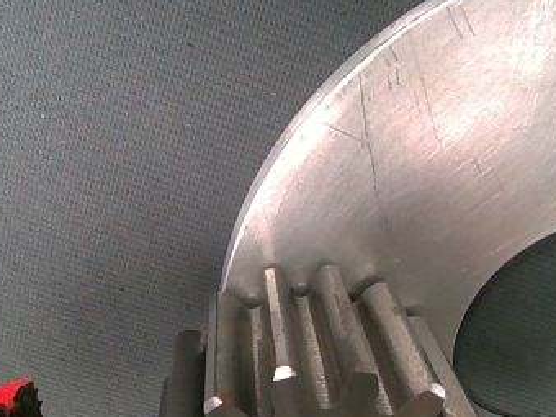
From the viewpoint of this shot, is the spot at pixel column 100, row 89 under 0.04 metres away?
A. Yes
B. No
B.
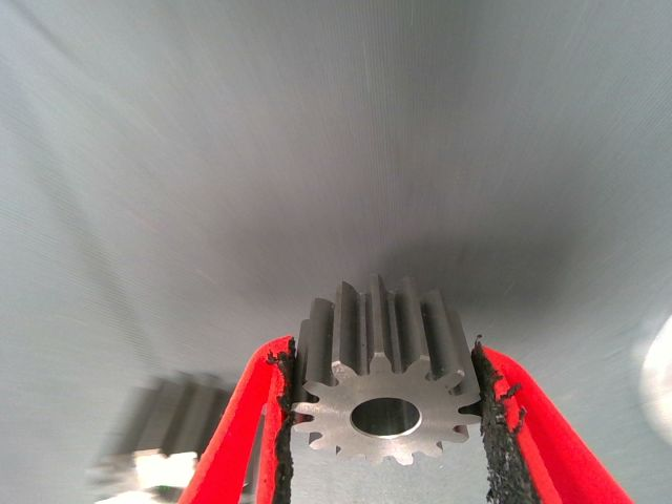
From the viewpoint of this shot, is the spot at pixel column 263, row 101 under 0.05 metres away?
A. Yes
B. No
B.
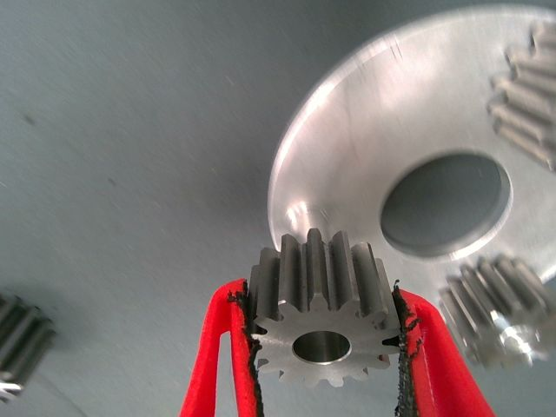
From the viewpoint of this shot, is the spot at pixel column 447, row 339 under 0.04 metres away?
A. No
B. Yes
A.
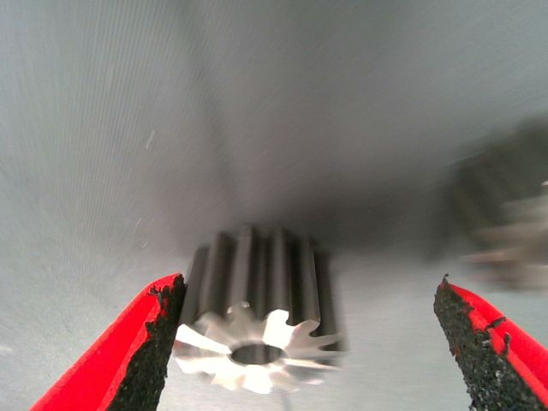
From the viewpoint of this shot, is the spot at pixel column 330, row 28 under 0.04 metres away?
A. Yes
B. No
B.
